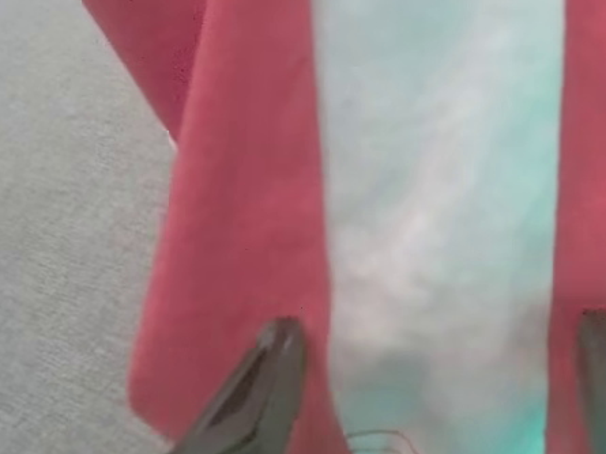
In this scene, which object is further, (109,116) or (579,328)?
(109,116)

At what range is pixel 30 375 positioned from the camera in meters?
0.172

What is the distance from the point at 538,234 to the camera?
3.77 inches

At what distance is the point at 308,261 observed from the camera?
4.38 inches

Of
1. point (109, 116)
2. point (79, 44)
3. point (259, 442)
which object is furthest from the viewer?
point (79, 44)

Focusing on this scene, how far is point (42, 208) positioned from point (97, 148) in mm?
28

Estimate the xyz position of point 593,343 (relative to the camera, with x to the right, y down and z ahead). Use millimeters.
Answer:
(41, 17, 90)

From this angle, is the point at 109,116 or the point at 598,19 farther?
the point at 109,116

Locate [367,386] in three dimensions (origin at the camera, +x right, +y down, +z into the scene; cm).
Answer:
(1.0, 2.6, 10.6)

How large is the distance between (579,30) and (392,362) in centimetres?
5.6

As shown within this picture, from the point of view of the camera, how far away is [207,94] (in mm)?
106

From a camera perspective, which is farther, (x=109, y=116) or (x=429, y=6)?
(x=109, y=116)

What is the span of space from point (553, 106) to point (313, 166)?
0.038 metres

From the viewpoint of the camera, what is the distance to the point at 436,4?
0.097 m

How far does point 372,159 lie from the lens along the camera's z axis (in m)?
0.104

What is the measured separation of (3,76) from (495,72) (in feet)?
0.833

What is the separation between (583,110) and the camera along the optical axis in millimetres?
93

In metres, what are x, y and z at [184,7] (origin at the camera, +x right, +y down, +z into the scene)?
(-0.018, -0.035, 0.116)

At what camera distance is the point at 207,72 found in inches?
4.15

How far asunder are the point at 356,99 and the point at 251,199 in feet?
0.077

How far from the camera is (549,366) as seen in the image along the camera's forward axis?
3.89 inches

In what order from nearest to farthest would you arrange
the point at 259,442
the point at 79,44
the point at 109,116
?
the point at 259,442 < the point at 109,116 < the point at 79,44

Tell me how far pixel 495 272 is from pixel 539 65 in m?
0.030
